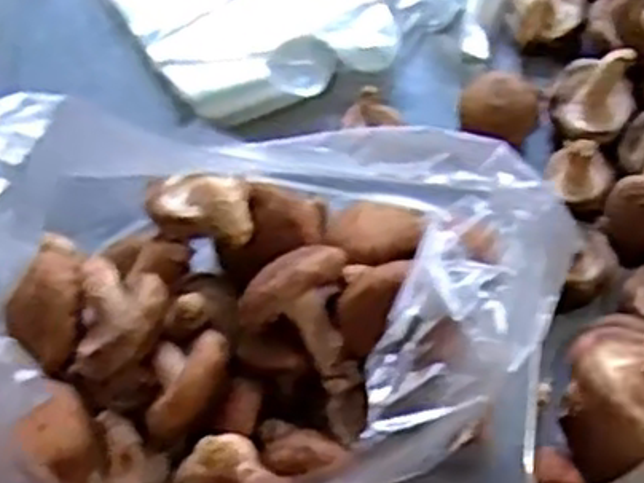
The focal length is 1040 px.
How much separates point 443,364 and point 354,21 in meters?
0.324

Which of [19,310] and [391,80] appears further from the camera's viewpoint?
[391,80]

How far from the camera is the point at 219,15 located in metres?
0.680

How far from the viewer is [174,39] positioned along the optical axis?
2.217 ft

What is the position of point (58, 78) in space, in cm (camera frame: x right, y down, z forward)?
(-16.2, -10.2, 67.9)

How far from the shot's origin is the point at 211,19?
679 mm

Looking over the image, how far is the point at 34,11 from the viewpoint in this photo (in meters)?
0.696

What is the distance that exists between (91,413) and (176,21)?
31.9cm

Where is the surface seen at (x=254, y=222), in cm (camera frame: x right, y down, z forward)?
(-2.9, -0.9, 46.5)

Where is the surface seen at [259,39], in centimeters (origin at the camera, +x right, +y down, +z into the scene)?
(-3.9, -12.9, 67.3)

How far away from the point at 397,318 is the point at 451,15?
1.028 ft

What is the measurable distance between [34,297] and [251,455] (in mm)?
116

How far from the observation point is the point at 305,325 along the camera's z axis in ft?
1.438

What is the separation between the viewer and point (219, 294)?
0.481 meters

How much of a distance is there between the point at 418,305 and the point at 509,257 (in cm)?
5.7

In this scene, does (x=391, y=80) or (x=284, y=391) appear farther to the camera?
(x=391, y=80)

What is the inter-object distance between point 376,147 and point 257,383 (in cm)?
11.2

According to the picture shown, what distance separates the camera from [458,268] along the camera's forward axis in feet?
1.364

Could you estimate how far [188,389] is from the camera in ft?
1.412

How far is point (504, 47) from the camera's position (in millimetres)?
672
